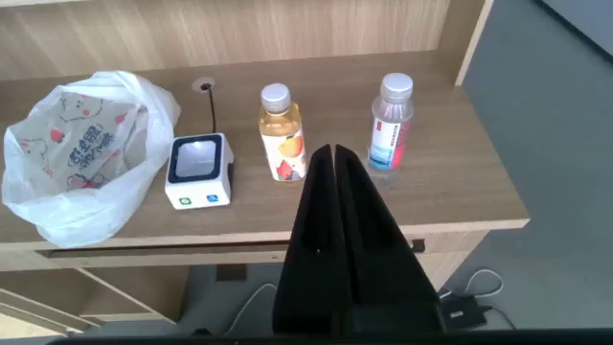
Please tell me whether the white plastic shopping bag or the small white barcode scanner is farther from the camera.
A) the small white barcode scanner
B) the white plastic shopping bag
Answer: B) the white plastic shopping bag
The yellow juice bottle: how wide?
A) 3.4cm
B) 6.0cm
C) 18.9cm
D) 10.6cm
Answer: B) 6.0cm
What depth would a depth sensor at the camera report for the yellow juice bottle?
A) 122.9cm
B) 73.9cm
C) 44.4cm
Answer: C) 44.4cm
